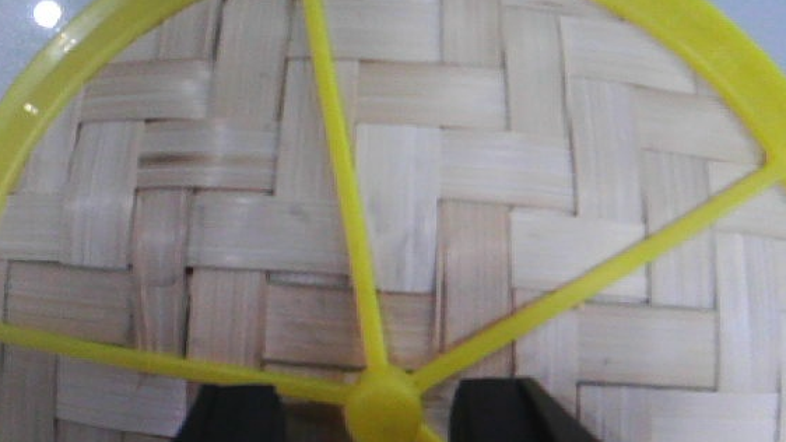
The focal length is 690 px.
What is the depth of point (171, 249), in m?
0.145
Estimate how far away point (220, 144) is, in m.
0.147
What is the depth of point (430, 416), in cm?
13.4
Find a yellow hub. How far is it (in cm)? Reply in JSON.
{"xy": [383, 409], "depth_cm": 12.5}
